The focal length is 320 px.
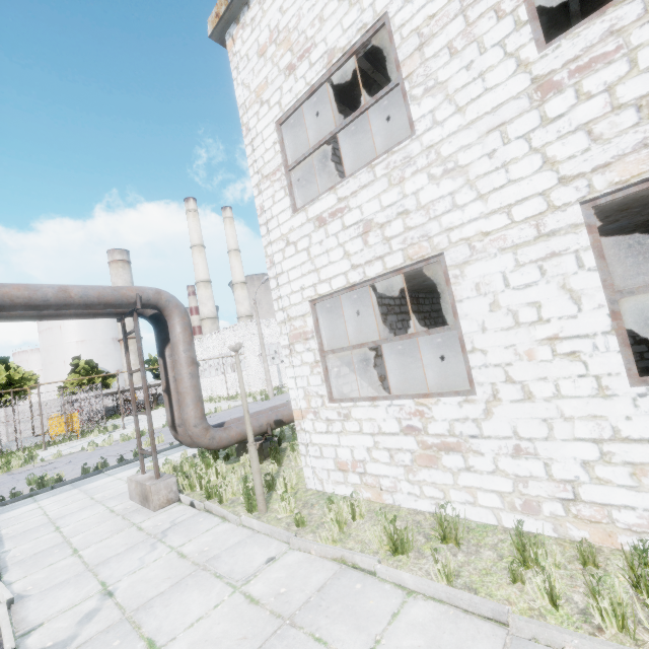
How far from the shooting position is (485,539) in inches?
167

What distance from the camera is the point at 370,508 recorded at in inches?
222

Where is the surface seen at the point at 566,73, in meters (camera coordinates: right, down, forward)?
(2.76, -2.87, 3.71)

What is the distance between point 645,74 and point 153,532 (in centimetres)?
981

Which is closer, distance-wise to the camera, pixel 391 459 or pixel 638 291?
pixel 638 291

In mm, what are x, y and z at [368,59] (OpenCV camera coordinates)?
(1279, -7687, 9406)

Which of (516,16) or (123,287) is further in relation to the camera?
(123,287)

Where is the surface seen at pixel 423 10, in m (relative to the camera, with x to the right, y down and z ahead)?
(1.45, -4.59, 4.75)

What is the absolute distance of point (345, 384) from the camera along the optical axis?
8219 millimetres

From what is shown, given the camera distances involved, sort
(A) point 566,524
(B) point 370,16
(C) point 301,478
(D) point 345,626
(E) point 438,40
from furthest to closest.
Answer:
(C) point 301,478, (B) point 370,16, (E) point 438,40, (A) point 566,524, (D) point 345,626

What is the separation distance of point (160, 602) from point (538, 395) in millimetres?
5560

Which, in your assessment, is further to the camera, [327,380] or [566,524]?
[327,380]

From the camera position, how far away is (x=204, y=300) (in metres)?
52.8

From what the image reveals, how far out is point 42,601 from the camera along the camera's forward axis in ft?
15.4

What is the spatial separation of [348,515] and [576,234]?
208 inches

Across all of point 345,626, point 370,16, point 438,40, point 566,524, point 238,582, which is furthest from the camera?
point 370,16

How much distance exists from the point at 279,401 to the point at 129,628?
20.8 meters

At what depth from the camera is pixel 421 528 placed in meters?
4.76

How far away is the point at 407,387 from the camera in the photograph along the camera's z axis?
10.3 metres

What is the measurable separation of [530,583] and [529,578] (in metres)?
0.08

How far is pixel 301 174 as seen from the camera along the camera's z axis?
866 centimetres

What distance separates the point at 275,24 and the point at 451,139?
5187mm

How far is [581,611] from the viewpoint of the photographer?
2990 mm
